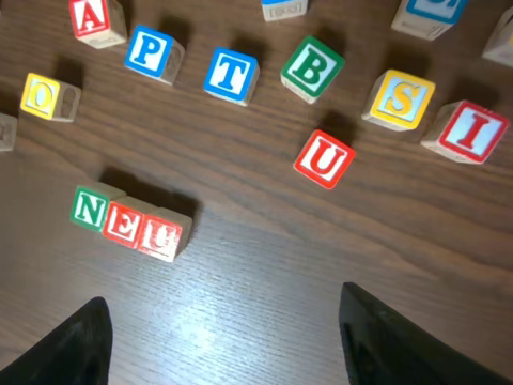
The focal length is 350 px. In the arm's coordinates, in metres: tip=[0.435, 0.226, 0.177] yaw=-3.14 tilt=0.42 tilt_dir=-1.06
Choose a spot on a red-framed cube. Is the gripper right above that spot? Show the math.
Red-framed cube: at (325, 158)
Going straight down, the gripper lands at: (263, 220)
Error right in the image ≈ 0.042 m
Error up in the image ≈ 0.047 m
Image right, in the arm's axes = (cos(yaw), sin(yaw)) = (cos(-3.14), sin(-3.14)) = (-1.000, -0.002)
Image up, in the arm's axes = (-sin(yaw), cos(yaw)) = (0.002, -1.000)
Move = error right · image right + error up · image up = 0.042 · (-1.000, -0.002) + 0.047 · (0.002, -1.000) = (-0.042, -0.047) m
Goal = tip + move = (0.435, 0.226) + (-0.042, -0.047) = (0.393, 0.179) m
Distance to move = √((-0.042)² + (-0.047)²) = 0.063 m
Lined up (within 0.02 m)? 0.063 ≥ 0.02, so no
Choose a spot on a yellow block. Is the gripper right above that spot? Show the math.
Yellow block: at (42, 87)
Going straight down, the gripper lands at: (263, 220)
Error right in the image ≈ -0.169 m
Error up in the image ≈ 0.101 m
Image right, in the arm's axes = (cos(yaw), sin(yaw)) = (cos(-3.14), sin(-3.14)) = (-1.000, -0.002)
Image up, in the arm's axes = (-sin(yaw), cos(yaw)) = (0.002, -1.000)
Move = error right · image right + error up · image up = -0.169 · (-1.000, -0.002) + 0.101 · (0.002, -1.000) = (0.169, -0.101) m
Goal = tip + move = (0.435, 0.226) + (0.169, -0.101) = (0.604, 0.125) m
Distance to move = √(0.169² + (-0.101)²) = 0.197 m
Lined up (within 0.02 m)? 0.197 ≥ 0.02, so no
